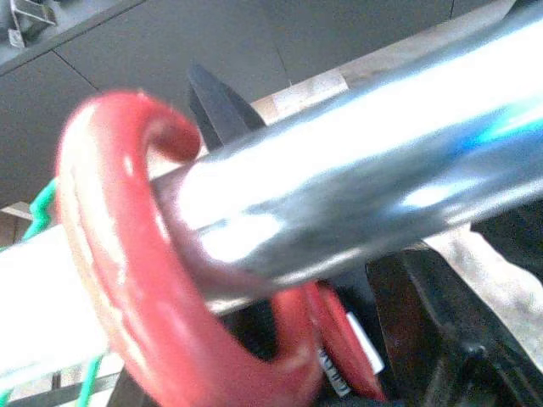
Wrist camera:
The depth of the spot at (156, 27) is 619 millimeters.
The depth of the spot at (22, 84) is 671 millimeters.
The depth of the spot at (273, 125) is 51 millimeters.
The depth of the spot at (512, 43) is 47 millimeters.
